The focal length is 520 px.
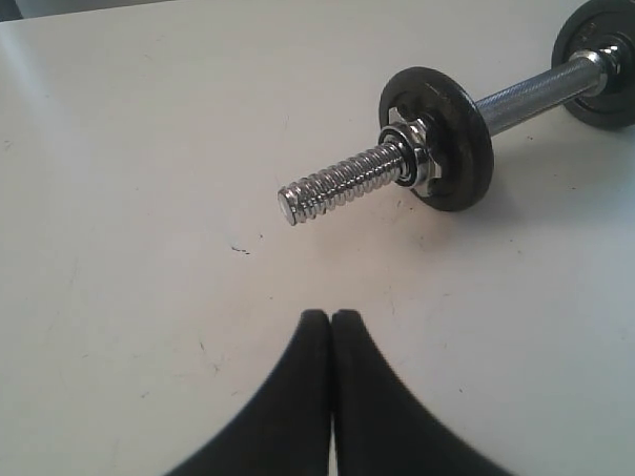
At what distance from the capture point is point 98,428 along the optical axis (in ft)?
0.781

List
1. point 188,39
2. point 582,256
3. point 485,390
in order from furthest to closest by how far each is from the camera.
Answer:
point 188,39, point 582,256, point 485,390

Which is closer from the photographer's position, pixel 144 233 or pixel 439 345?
pixel 439 345

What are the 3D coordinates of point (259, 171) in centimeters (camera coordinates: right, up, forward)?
(-4.2, 4.8, 36.9)

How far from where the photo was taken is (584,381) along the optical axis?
0.772ft

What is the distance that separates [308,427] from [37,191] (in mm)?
364

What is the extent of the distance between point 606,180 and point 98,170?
1.156ft

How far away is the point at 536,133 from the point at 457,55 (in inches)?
5.68

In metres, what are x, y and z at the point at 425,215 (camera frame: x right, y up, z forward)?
(0.067, 0.014, 0.321)

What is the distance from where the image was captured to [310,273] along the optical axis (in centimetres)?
29.4

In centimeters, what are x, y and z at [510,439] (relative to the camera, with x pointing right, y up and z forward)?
(7.9, -8.3, 21.9)

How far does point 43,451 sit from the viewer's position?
23.3cm

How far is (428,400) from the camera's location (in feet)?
0.768

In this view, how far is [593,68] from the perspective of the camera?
0.336 m

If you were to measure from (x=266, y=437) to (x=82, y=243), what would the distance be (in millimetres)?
295

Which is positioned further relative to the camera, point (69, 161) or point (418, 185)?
point (69, 161)

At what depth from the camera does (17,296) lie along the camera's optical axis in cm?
30.0

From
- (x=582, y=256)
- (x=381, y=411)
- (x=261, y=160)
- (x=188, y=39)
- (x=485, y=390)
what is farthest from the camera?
(x=188, y=39)

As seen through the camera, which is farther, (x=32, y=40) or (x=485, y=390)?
(x=32, y=40)

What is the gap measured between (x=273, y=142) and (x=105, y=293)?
167mm

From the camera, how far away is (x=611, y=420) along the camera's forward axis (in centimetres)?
22.2

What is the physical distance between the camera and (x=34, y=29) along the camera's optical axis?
2.013 feet

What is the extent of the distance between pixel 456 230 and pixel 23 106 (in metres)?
0.401
